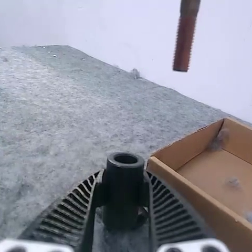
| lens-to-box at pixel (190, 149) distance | 0.252 meters |
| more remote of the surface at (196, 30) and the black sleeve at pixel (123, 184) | The surface at (196, 30) |
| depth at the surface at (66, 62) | 0.524 meters |
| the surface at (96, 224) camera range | 0.175 meters |
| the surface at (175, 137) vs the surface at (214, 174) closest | The surface at (214, 174) |
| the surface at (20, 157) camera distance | 0.228 meters |
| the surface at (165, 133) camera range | 0.314 meters |
